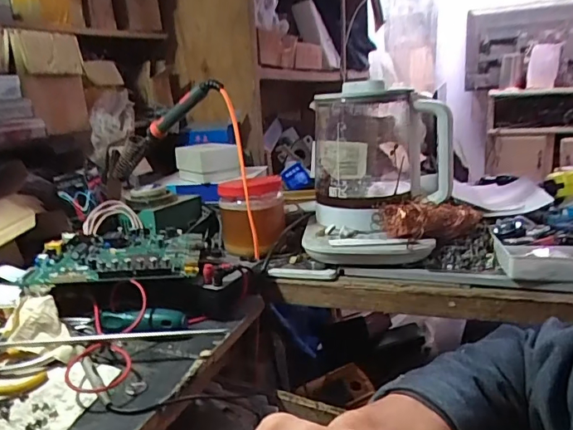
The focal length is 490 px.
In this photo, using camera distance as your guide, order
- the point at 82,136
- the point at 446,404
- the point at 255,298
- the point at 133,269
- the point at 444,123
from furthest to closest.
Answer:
the point at 82,136, the point at 444,123, the point at 255,298, the point at 133,269, the point at 446,404

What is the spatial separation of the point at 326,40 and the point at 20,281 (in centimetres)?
132.4

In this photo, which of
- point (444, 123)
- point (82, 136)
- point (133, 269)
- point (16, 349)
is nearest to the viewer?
point (16, 349)

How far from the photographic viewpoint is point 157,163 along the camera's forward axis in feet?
3.706

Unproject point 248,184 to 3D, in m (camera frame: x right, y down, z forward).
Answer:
(-0.052, -0.041, 0.664)

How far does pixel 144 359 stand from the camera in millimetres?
481

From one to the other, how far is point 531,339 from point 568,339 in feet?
0.164

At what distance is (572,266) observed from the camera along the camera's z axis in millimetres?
537

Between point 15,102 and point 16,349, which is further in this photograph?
point 15,102

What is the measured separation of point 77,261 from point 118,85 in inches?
19.91

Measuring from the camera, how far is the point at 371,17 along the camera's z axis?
8.240 feet

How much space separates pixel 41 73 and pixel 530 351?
71.2 centimetres

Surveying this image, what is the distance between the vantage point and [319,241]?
2.096 ft

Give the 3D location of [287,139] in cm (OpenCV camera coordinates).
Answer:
(0.2, -28.6, 185.6)

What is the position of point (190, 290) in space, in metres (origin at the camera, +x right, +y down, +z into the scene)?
(-0.107, 0.083, 0.539)

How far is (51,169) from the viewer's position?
832 mm

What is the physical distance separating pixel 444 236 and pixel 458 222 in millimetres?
25

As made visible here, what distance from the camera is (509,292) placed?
21.72 inches

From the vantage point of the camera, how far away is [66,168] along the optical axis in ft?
2.762

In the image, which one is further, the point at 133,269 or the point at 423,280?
the point at 423,280

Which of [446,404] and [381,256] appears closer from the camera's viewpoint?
[446,404]

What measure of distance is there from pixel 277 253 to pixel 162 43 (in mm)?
632

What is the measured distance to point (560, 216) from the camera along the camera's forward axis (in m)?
0.659
